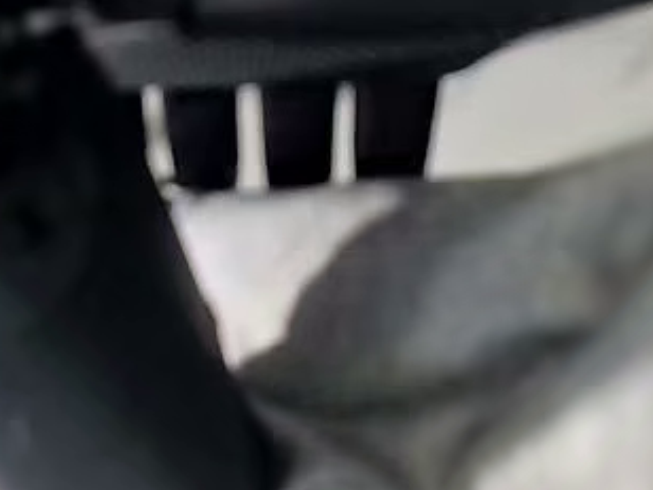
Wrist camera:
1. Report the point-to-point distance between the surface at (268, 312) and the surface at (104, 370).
Looks like 4.7cm.
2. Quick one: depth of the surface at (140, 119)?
The camera is 6.3cm from the surface at (140, 119).
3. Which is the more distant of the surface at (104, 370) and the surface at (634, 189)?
The surface at (634, 189), I'd say.
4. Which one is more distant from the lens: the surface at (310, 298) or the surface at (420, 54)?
The surface at (310, 298) is more distant.
